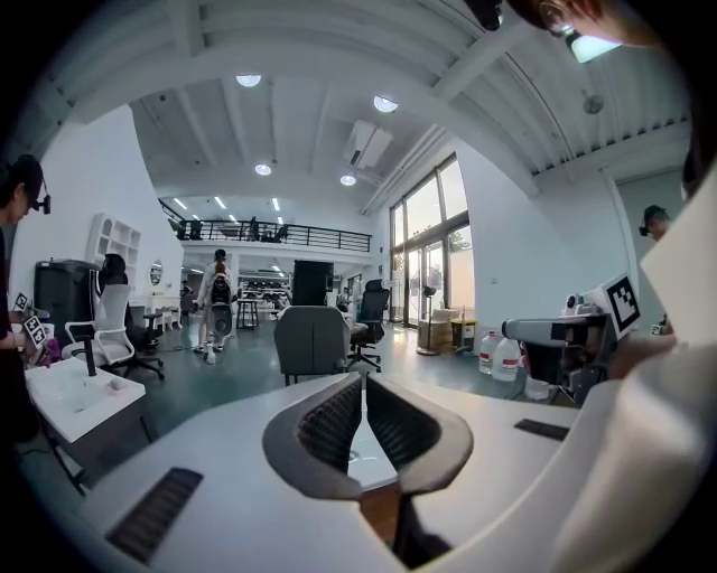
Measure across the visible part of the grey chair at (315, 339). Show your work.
Physical span ≈ 44.3 cm
Edge pixels: (275, 348), (349, 332)
Apparent span = √((349 − 275)² + (348 − 332)²) = 76 px
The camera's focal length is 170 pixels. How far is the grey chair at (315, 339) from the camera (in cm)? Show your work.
Depth = focal length × physical span ÷ apparent span = 170 × 44.3 ÷ 76 = 99.1 cm
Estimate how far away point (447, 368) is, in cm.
196.7
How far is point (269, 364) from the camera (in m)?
1.982
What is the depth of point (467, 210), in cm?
302.9
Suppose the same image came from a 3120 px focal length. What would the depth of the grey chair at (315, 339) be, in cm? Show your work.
Depth = focal length × physical span ÷ apparent span = 3120 × 44.3 ÷ 76 = 1818.6 cm
